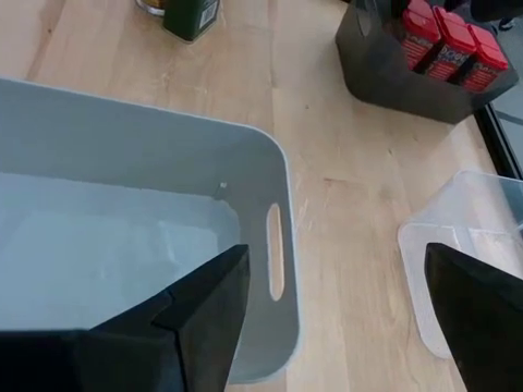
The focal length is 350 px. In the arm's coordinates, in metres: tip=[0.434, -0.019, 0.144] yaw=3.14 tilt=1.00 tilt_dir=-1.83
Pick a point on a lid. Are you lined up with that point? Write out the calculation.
Lid: at (490, 54)
Going straight down, the gripper lands at: (233, 347)
Offset right in the image ≈ 0.240 m
Offset up in the image ≈ 0.312 m
Image right, in the arm's axes = (cos(yaw), sin(yaw)) = (cos(3.14), sin(3.14)) = (-1.000, 0.002)
Image up, in the arm's axes = (-sin(yaw), cos(yaw)) = (-0.002, -1.000)
Move = offset right * image right + offset up * image up = 0.240 * (-1.000, 0.002) + 0.312 * (-0.002, -1.000) = (-0.241, -0.312) m
Goal = tip + move = (0.434, -0.019) + (-0.241, -0.312) = (0.193, -0.331) m
Length of the move = sqrt((-0.241)^2 + (-0.312)^2) = 0.394 m
Lined up (within 0.02 m)? 0.394 >= 0.02, so no
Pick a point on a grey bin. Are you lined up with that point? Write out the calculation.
Grey bin: at (108, 190)
Going straight down, the gripper lands at: (233, 347)
Offset right in the image ≈ -0.098 m
Offset up in the image ≈ 0.091 m
Image right, in the arm's axes = (cos(yaw), sin(yaw)) = (cos(3.14), sin(3.14)) = (-1.000, 0.002)
Image up, in the arm's axes = (-sin(yaw), cos(yaw)) = (-0.002, -1.000)
Move = offset right * image right + offset up * image up = -0.098 * (-1.000, 0.002) + 0.091 * (-0.002, -1.000) = (0.098, -0.091) m
Goal = tip + move = (0.434, -0.019) + (0.098, -0.091) = (0.532, -0.110) m
Length of the move = sqrt(0.098^2 + (-0.091)^2) = 0.134 m
Lined up (within 0.02 m)? 0.134 >= 0.02, so no
